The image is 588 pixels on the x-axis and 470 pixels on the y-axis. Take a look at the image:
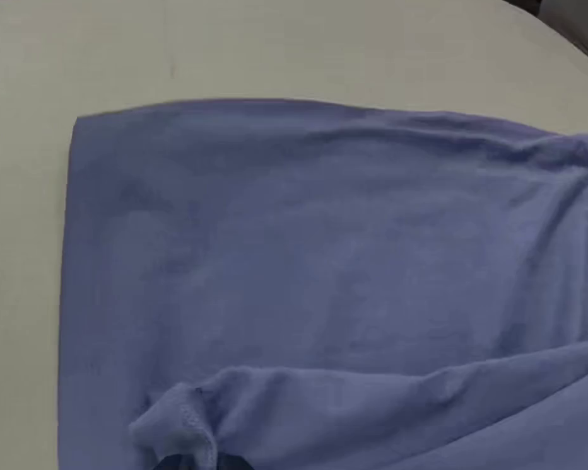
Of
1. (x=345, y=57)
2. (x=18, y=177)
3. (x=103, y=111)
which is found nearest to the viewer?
(x=18, y=177)

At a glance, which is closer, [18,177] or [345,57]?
[18,177]

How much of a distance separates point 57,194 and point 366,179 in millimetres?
184

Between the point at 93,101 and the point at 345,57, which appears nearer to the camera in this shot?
the point at 93,101

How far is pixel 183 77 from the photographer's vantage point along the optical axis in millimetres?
254

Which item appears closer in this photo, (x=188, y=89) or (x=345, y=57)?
(x=188, y=89)

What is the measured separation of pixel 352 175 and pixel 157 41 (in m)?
0.231

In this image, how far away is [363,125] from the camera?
237 millimetres

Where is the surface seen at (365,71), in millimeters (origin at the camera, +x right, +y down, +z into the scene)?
(66, -140, 293)

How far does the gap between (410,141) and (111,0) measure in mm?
465

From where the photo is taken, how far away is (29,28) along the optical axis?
1.184 feet

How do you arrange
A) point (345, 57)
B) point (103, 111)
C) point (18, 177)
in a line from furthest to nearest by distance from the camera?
point (345, 57) → point (103, 111) → point (18, 177)

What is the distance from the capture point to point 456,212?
0.231m

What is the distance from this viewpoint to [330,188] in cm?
21.8

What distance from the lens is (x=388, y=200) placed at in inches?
8.77

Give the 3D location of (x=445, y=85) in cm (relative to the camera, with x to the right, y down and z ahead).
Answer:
(14.4, -14.1, 30.7)

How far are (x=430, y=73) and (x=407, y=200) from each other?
0.568ft

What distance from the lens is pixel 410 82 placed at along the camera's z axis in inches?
11.60

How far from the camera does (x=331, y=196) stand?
0.216 m

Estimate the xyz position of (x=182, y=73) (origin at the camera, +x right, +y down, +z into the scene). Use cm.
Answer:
(-8.0, -13.1, 25.9)

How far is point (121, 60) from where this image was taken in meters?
0.273

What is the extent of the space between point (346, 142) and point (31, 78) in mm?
285

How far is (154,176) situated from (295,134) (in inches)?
3.51
